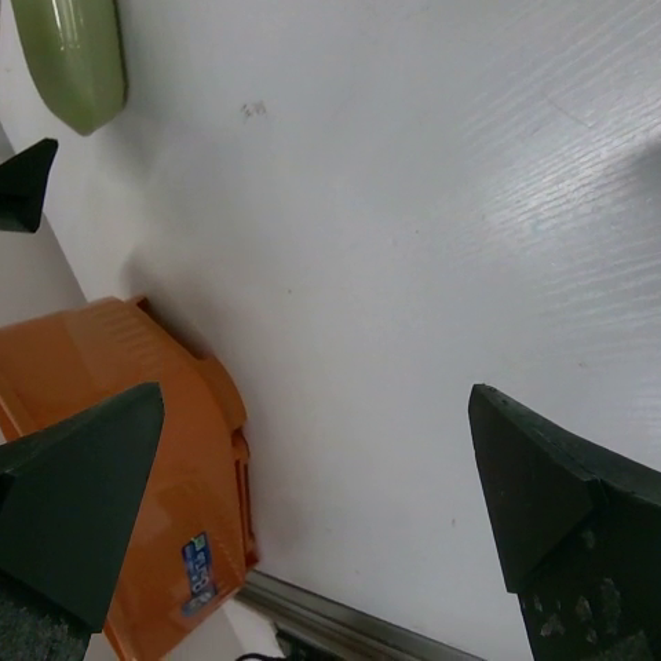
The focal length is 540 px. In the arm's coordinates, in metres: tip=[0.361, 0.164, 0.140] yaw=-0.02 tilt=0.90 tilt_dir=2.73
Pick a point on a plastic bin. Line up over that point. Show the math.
Plastic bin: pixel (44, 368)
Where the gripper would land: (550, 270)
Error right in the picture ~ -0.335 m
Error up in the picture ~ -0.171 m
Picture right, in the arm's axes = (cos(yaw), sin(yaw)) = (cos(-0.02), sin(-0.02)) = (1.000, -0.020)
Picture up, in the arm's axes = (-sin(yaw), cos(yaw)) = (0.020, 1.000)
Move = error right * picture right + error up * picture up = -0.335 * (1.000, -0.020) + (-0.171) * (0.020, 1.000) = (-0.338, -0.164) m
Goal = tip + move = (0.361, 0.164) + (-0.338, -0.164) = (0.023, 0.000) m
Length of the move = sqrt((-0.338)**2 + (-0.164)**2) = 0.376 m
Already lined up (within 0.02 m)? 0.376 >= 0.02, so no
